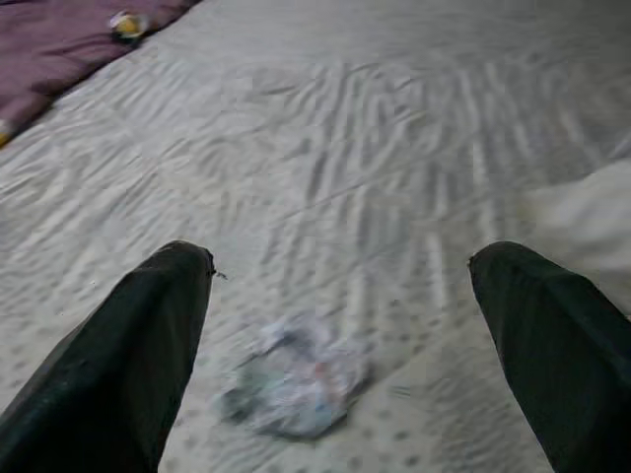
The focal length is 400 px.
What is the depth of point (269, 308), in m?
0.344
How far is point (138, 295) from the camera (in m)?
0.069
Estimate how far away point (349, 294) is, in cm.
35.3
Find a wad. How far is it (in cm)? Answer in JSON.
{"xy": [295, 379], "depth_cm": 27.3}
